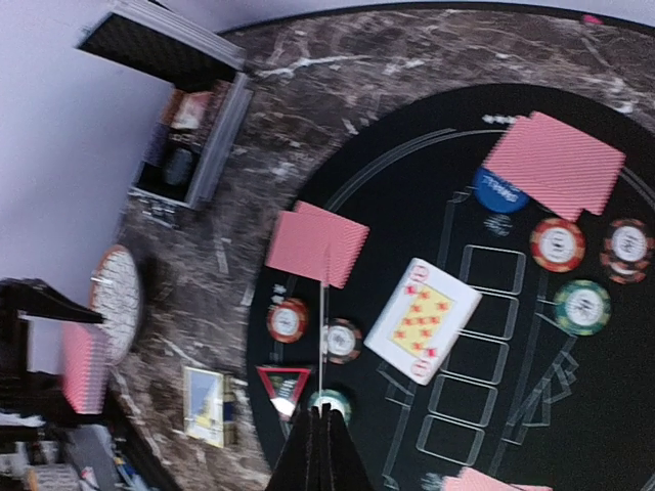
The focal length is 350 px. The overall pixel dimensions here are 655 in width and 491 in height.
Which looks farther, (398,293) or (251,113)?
(251,113)

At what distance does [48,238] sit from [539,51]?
828 mm

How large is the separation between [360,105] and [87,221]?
0.592m

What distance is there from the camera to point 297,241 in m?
0.363

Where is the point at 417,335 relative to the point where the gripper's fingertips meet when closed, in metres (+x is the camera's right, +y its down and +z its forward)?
(0.081, 0.021, 0.182)

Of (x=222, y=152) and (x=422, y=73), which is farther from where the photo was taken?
(x=222, y=152)

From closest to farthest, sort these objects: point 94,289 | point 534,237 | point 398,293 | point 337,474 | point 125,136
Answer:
point 337,474
point 534,237
point 398,293
point 94,289
point 125,136

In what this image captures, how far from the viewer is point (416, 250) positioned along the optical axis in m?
0.292

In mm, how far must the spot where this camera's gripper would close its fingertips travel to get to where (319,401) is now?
226

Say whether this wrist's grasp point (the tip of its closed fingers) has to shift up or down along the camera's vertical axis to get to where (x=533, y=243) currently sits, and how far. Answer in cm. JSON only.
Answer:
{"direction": "up", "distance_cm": 5.4}

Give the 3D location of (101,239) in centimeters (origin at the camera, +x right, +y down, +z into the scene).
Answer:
(-46.2, -1.3, 65.3)

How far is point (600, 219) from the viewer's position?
8.22 inches

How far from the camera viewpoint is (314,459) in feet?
0.227

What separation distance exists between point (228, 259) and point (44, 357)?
592 mm

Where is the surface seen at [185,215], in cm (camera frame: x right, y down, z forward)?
(-19.7, -4.6, 49.6)

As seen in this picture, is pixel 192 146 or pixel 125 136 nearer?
pixel 192 146

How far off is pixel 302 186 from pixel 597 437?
365 mm

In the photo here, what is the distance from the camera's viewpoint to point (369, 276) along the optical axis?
311 mm

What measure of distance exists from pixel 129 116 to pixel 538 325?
0.765 meters

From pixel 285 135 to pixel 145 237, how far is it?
0.316 metres

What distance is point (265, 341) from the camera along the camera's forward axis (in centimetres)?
36.0

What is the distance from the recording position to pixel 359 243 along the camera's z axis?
0.323 metres

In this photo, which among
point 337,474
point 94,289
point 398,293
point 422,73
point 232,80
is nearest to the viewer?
point 337,474

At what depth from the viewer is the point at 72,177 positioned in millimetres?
566

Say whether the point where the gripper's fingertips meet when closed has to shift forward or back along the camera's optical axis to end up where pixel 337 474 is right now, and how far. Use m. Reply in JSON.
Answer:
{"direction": "back", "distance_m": 0.033}

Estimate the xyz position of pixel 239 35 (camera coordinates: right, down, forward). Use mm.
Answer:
(-140, -378, 541)

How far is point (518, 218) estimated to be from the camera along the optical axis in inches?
9.76
